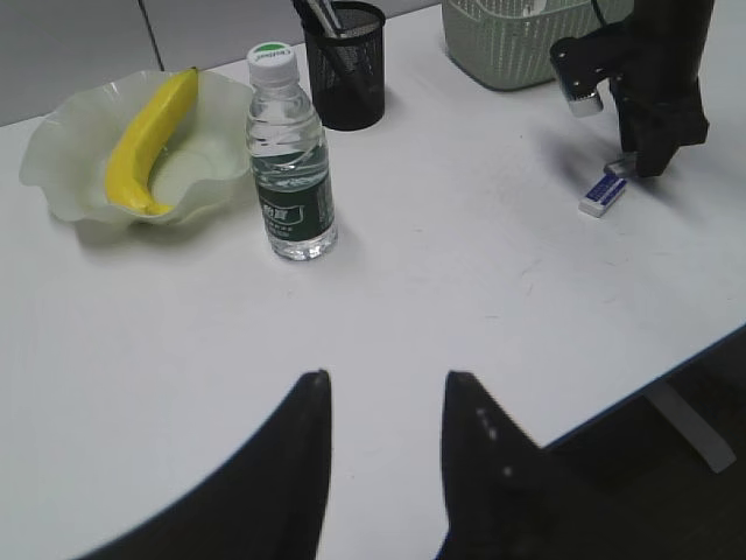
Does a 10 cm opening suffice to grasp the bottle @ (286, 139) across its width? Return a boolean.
true
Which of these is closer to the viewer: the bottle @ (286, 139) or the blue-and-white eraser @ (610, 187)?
Going with the bottle.
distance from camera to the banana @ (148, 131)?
It's roughly 54.2 cm from the lens.
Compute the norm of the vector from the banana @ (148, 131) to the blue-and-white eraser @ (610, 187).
About 42.6 cm apart.
